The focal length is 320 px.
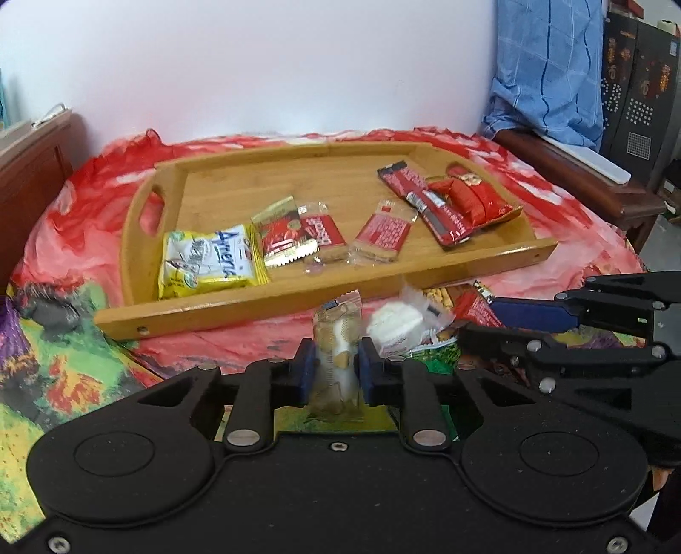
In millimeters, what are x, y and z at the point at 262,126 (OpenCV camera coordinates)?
(-156, -289, 589)

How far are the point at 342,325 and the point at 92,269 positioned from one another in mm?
233

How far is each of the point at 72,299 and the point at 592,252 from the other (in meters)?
0.527

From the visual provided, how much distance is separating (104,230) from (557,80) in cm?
100.1

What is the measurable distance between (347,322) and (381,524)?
96mm

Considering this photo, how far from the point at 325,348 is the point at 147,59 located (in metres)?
0.623

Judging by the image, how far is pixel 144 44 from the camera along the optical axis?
39.5 centimetres

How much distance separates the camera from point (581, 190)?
46.5cm

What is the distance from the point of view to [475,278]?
238 mm

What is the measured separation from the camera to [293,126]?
61.0 centimetres

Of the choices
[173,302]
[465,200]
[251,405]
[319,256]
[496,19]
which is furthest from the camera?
[496,19]

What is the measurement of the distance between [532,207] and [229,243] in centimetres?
36.8

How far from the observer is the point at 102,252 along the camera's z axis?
0.758 ft

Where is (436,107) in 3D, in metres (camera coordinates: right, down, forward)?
(0.233, -0.387, 0.667)

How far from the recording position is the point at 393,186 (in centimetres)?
32.7

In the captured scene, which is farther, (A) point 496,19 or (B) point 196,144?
(A) point 496,19

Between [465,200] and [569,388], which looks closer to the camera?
[569,388]

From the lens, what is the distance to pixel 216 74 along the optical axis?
0.490 m

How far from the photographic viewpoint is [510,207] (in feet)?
0.883

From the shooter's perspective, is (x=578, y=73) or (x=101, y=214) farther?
(x=578, y=73)

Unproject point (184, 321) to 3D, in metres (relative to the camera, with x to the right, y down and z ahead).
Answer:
(-0.093, 0.031, 0.173)

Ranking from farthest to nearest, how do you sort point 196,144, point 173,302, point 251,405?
point 196,144, point 173,302, point 251,405

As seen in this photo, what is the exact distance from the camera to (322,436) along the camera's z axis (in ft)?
0.204
